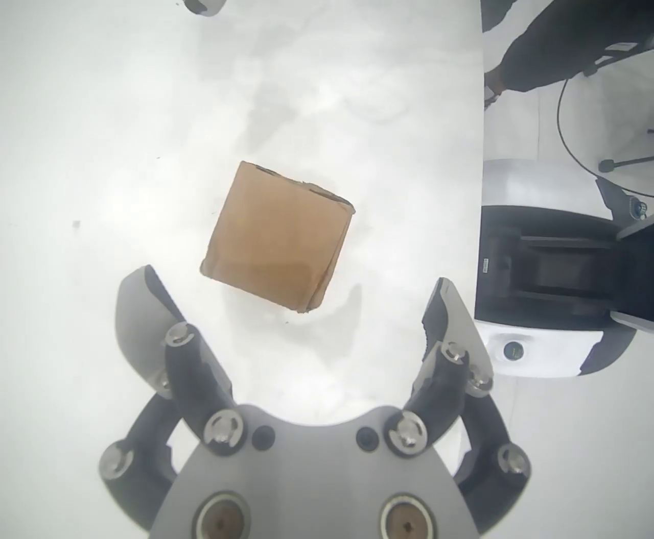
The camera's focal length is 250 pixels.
- 10 cm wide hole, the carton pass or not
Write 1 for yes and 0 for no.
- 1
- distance from camera to the carton (cm)? Tell me briefly.
- 16 cm.
